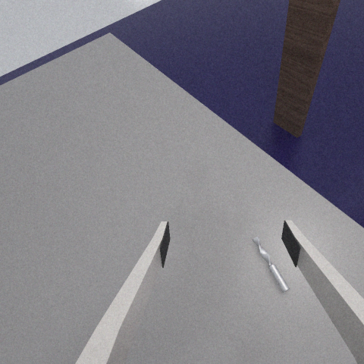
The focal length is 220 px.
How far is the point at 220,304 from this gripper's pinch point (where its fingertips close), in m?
0.202

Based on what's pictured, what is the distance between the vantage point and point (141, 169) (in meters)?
0.462

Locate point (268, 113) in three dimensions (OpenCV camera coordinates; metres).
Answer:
(0.701, -0.559, 1.723)

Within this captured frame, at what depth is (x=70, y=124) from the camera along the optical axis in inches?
24.01

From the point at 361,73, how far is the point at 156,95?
2.056 metres

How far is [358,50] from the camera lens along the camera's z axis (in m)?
1.871

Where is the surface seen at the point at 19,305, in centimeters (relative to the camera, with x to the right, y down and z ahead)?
(-25.2, 19.3, 37.1)

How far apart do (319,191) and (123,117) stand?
48.56 inches

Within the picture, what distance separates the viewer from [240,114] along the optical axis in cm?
179.2

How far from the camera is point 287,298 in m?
0.278

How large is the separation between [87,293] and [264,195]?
1.048 feet

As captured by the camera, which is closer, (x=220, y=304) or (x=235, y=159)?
(x=220, y=304)

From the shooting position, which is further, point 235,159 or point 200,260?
point 235,159

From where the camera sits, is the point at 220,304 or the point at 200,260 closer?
the point at 220,304

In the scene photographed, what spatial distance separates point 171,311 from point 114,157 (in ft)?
1.079

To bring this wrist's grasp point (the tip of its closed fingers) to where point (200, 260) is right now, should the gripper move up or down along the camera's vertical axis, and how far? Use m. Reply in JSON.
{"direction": "down", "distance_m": 0.087}

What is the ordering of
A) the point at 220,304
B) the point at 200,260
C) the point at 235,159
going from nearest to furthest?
1. the point at 220,304
2. the point at 200,260
3. the point at 235,159

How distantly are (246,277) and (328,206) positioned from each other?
170mm

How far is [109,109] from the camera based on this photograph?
60.5cm

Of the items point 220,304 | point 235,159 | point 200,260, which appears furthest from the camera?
point 235,159

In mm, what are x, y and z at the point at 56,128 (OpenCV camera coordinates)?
(-326, -141, 613)

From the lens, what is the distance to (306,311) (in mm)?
264

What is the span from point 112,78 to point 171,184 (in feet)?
1.498

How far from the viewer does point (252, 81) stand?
198.2cm

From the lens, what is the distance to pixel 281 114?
5.002ft

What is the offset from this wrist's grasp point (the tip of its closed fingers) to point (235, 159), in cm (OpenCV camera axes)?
(7.5, -7.7, 27.3)
